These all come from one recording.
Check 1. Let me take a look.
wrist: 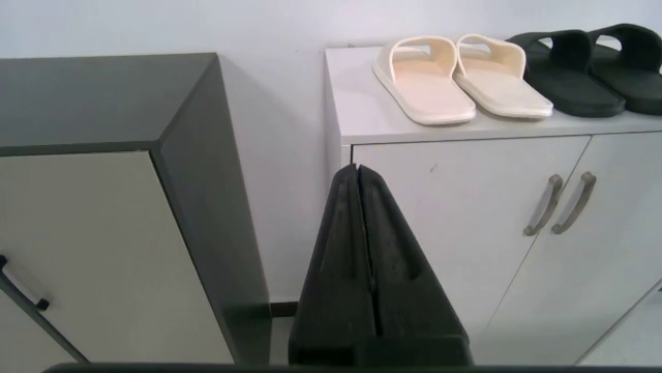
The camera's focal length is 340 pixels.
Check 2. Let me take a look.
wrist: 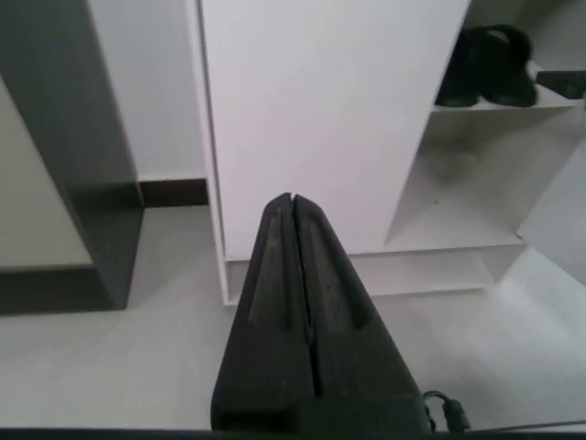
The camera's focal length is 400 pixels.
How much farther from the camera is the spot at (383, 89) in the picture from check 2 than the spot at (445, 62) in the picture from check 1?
8.6cm
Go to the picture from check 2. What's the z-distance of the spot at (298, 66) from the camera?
roughly 39.8cm
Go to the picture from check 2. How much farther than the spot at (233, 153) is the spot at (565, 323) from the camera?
roughly 24.6cm
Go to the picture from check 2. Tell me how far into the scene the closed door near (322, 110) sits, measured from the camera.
roughly 43.8cm
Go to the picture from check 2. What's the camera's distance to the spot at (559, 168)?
roughly 57.4cm
